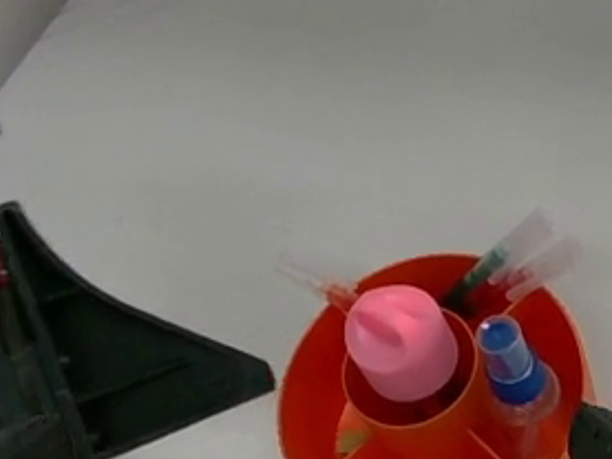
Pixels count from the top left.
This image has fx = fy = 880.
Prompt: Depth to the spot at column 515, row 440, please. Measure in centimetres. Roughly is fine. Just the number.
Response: 36

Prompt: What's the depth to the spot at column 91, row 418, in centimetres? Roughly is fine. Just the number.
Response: 31

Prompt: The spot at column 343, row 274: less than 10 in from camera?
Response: no

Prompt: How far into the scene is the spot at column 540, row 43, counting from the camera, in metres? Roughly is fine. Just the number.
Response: 0.63

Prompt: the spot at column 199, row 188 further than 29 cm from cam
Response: yes

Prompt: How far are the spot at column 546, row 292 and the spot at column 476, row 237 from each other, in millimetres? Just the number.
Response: 155

